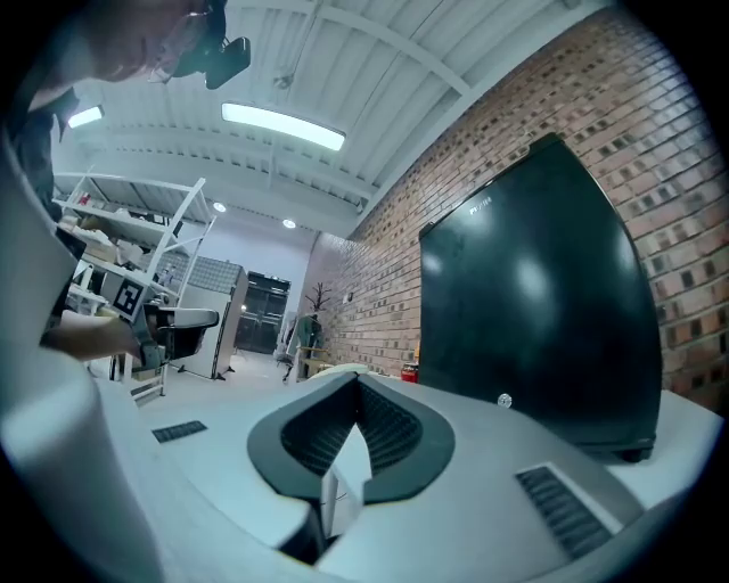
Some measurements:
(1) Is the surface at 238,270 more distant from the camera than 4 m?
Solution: no
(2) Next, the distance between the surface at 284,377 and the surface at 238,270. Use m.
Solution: 2.19 m
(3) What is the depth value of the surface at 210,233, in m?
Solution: 4.51 m
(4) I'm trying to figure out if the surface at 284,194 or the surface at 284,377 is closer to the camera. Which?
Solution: the surface at 284,194
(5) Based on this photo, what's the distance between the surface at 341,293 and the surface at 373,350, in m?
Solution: 1.14 m
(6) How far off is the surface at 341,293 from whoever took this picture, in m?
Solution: 2.26 m
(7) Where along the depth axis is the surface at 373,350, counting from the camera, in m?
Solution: 1.26 m
